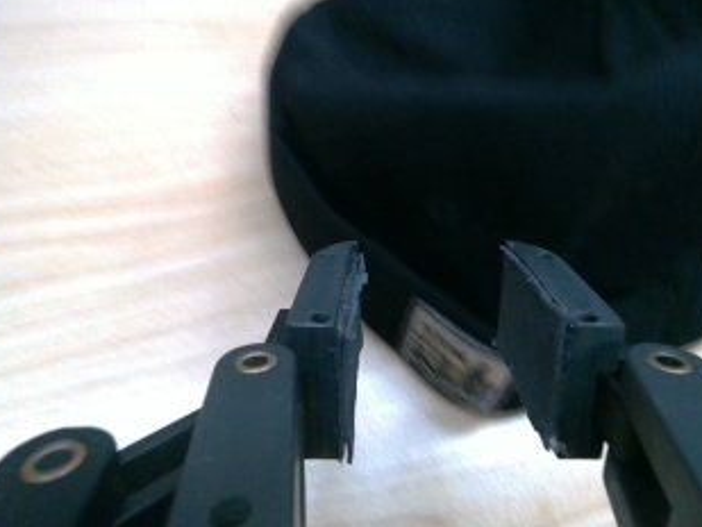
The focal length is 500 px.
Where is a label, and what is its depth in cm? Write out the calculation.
Pixel: (455, 362)
Edges: (403, 328), (508, 399)
Span in the image = sqrt((508 - 403)^2 + (399 - 328)^2) = 127 px
Real span ≈ 3.8 cm
Depth = focal length * real span / span in the image = 500 * 3.8 / 127 = 15.0 cm
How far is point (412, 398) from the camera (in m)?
0.154
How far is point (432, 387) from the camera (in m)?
0.156
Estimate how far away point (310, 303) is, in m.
0.083
